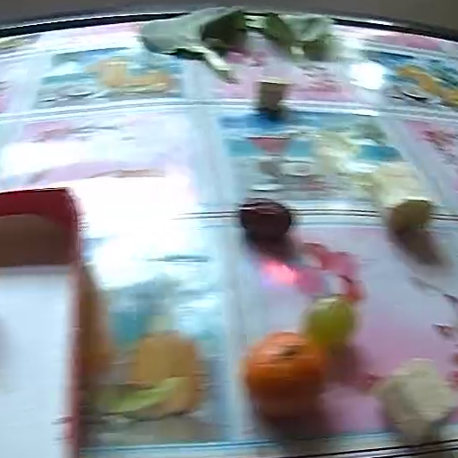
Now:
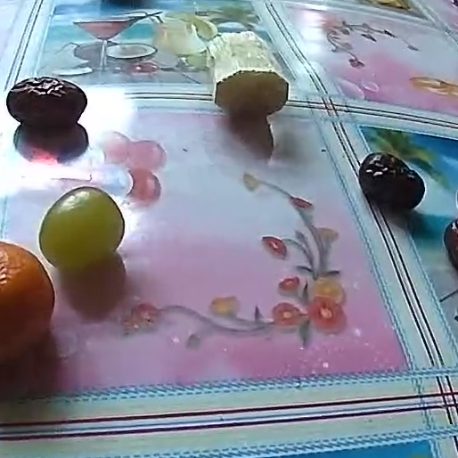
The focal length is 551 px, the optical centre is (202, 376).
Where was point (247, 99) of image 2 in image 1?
[407, 219]
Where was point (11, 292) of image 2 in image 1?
[313, 368]
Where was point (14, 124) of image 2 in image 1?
[239, 233]
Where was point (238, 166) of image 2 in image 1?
[407, 271]
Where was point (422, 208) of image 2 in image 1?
out of view
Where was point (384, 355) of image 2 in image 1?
out of view
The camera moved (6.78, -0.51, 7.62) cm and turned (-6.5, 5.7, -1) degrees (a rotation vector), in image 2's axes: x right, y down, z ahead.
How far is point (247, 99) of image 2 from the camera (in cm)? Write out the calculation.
In image 1: (407, 219)
Lens distortion: too large to triangulate
Depth ~ 19.7 cm
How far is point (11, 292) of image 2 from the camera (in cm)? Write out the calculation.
In image 1: (313, 368)
Lens distortion: too large to triangulate
Depth ~ 12.7 cm
